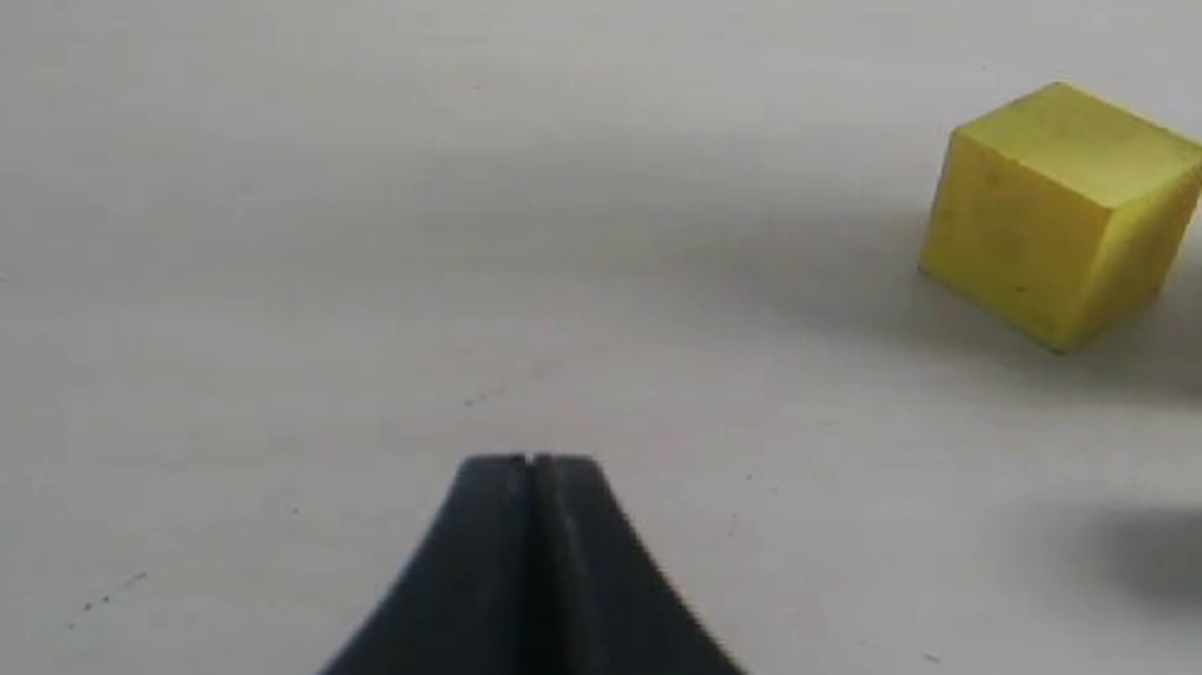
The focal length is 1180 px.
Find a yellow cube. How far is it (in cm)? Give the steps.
Pixel: (1065, 203)
Endpoints: (944, 162), (1169, 267)
Apparent span = sqrt((1169 - 944)^2 + (267 - 162)^2) = 248 px
True span: about 8.4 cm
Depth = focal length * true span / apparent span = 1180 * 8.4 / 248 = 40.0 cm
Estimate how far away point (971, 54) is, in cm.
57.7
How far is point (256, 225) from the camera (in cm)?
45.5
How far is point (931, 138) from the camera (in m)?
0.512
